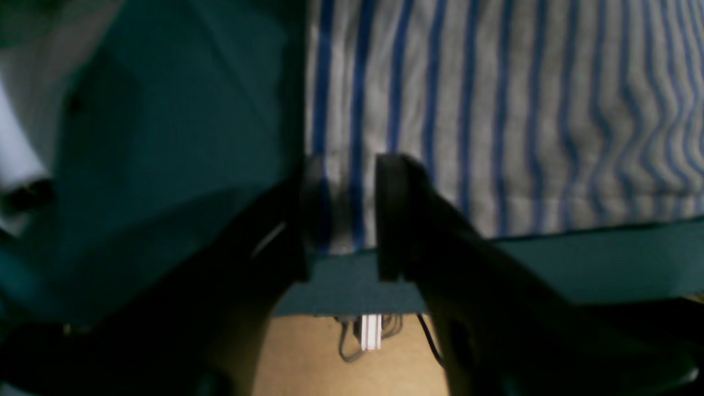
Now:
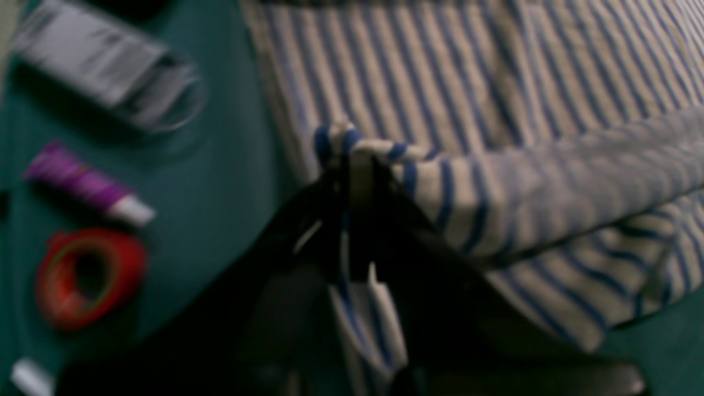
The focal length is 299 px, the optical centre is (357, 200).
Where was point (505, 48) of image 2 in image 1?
out of view
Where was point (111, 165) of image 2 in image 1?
out of view
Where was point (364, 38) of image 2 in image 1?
out of view
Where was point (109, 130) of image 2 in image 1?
out of view
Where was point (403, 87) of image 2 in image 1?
out of view
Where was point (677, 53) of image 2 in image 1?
out of view
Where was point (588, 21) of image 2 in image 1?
out of view
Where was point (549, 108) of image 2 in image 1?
out of view
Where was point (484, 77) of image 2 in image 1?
out of view
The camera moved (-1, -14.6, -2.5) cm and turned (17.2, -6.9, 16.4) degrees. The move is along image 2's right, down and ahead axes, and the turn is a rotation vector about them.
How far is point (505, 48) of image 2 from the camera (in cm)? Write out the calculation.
Match in image 1: out of view, so can't triangulate
Depth by eye ≈ 21.5 cm
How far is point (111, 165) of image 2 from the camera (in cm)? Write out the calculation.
Match in image 1: out of view, so can't triangulate
Depth by eye ≈ 18.4 cm
